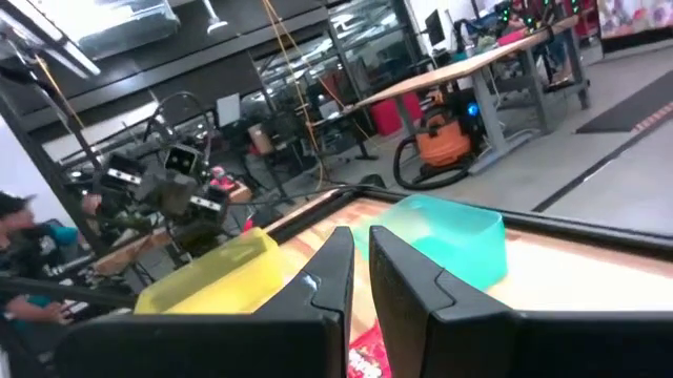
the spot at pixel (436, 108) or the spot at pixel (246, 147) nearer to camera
the spot at pixel (436, 108)
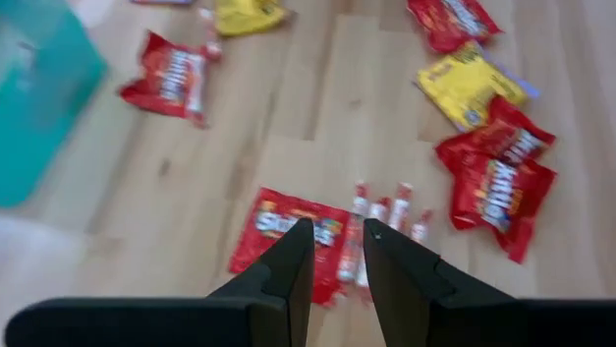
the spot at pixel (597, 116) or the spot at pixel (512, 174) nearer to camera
the spot at pixel (512, 174)
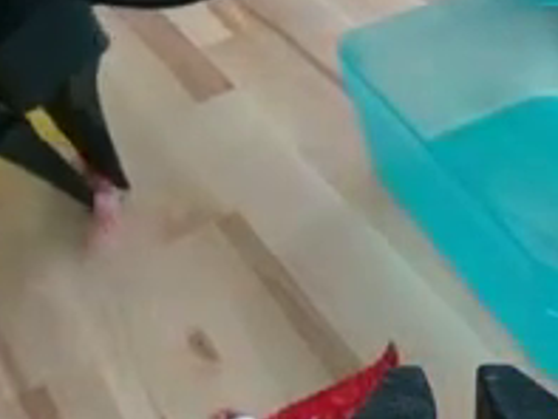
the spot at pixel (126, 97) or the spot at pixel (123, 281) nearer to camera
the spot at pixel (123, 281)
